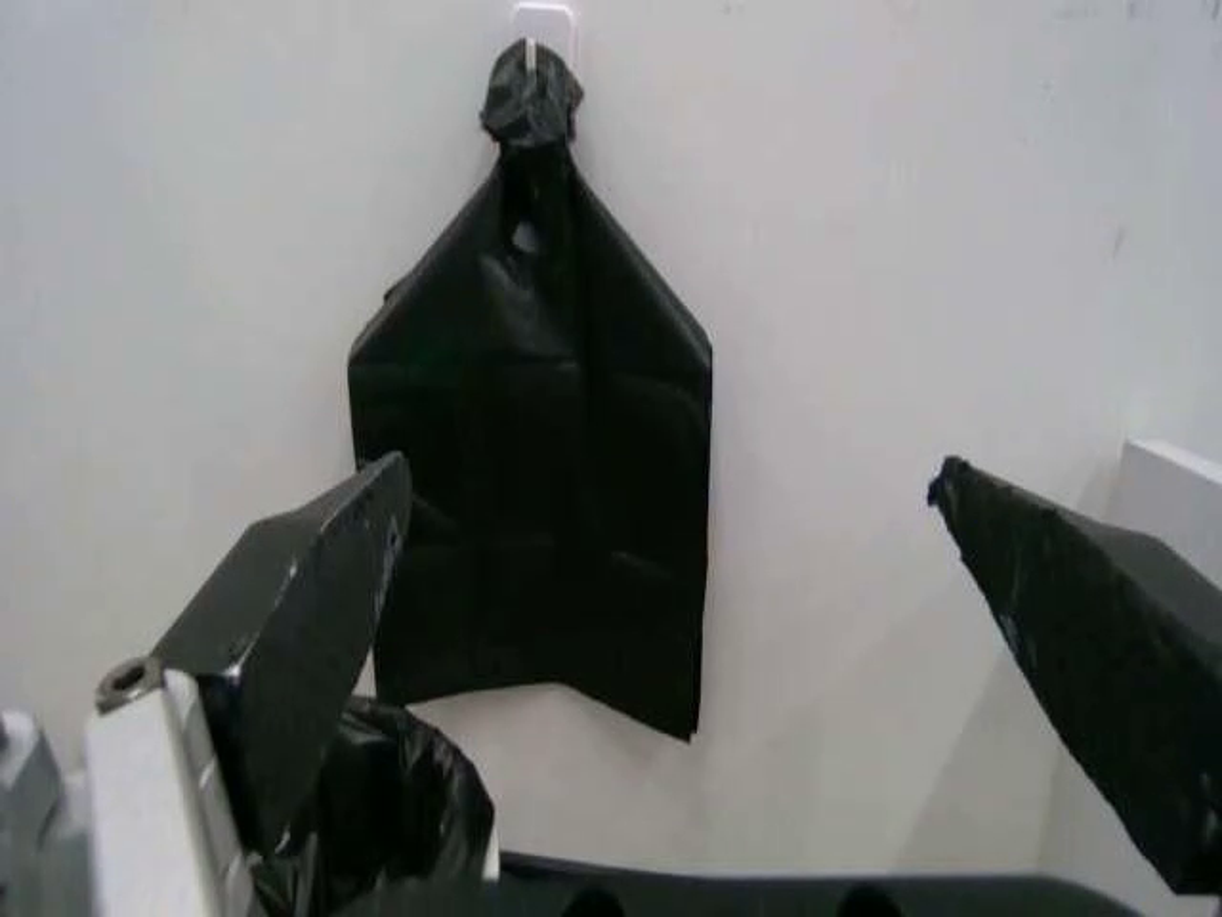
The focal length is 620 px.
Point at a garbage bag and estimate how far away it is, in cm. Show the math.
Pixel: (531, 367)
Endpoints: (349, 381), (710, 393)
Size in pixels = √((710 − 349)² + (393 − 381)²) = 361 px
Actual size ≈ 28.7 cm
Depth = focal length × actual size ÷ size in pixels = 620 × 28.7 ÷ 361 = 49.3 cm
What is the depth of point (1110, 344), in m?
0.473
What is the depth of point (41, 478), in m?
0.616
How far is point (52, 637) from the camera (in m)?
0.654
